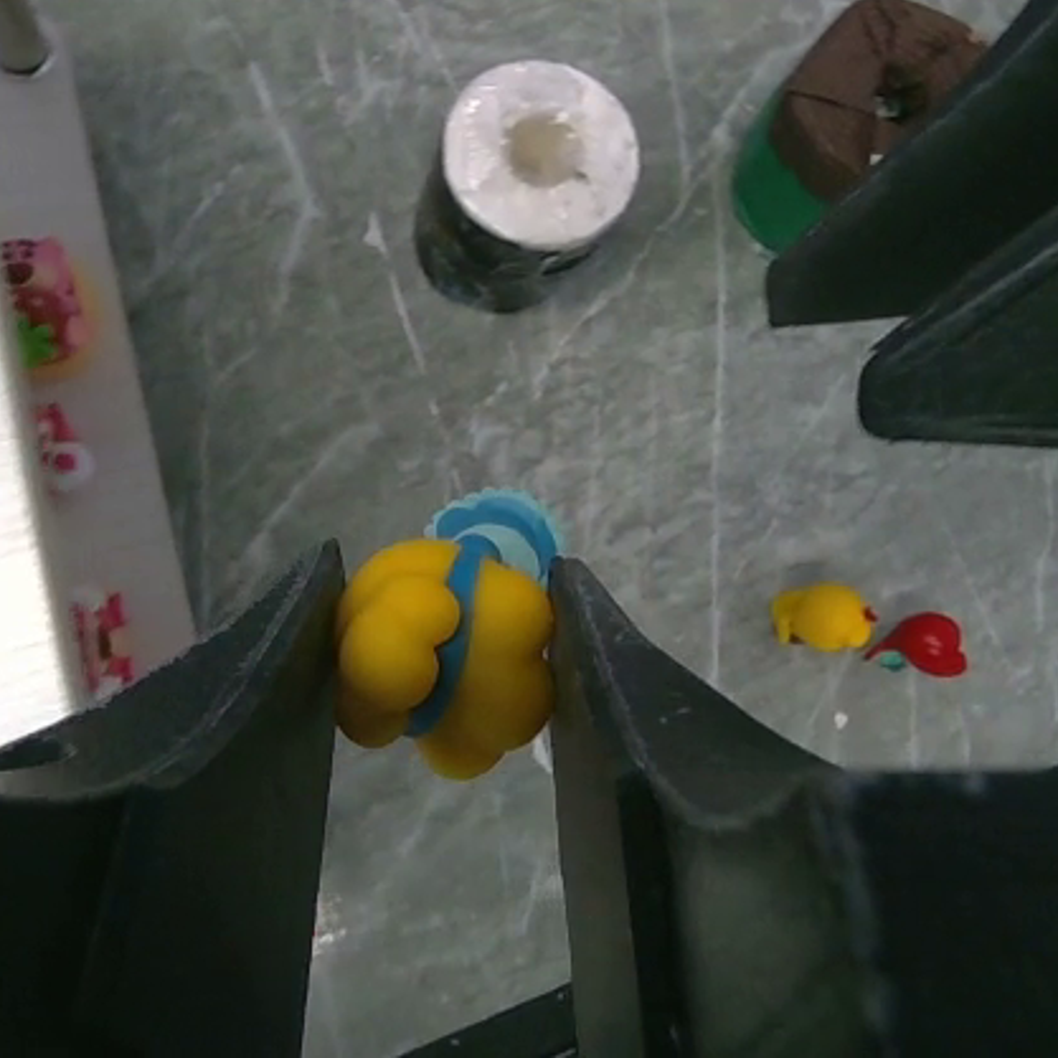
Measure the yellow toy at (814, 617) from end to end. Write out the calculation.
Real size: about 5.7 cm
Edges: (772, 617), (876, 617)
Size in pixels = 876 - 772 = 104 px
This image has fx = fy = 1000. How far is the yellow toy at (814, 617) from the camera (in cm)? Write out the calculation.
Depth = focal length * real size / size in pixels = 1000 * 5.7 / 104 = 54.8 cm
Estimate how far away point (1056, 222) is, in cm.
14.3
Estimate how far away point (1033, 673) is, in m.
0.604
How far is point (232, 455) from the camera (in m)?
0.530
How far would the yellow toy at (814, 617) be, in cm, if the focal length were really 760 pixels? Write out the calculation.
Depth = focal length * real size / size in pixels = 760 * 5.7 / 104 = 41.7 cm
